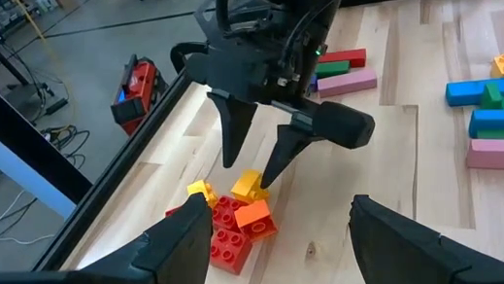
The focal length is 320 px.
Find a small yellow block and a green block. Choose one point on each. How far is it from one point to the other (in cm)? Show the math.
Small yellow block: at (247, 192), depth ≈ 31.0 cm
Green block: at (329, 68), depth ≈ 43.8 cm
Offset across the image ≈ 19.2 cm
Depth offset = 43.8 - 31.0 = 12.8 cm
Straight-line distance = sqrt(offset across the image^2 + depth offset^2) = sqrt(19.2^2 + 12.8^2) = 23.1 cm
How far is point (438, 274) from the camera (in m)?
0.06
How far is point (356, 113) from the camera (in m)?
0.24
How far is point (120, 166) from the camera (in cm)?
43.4
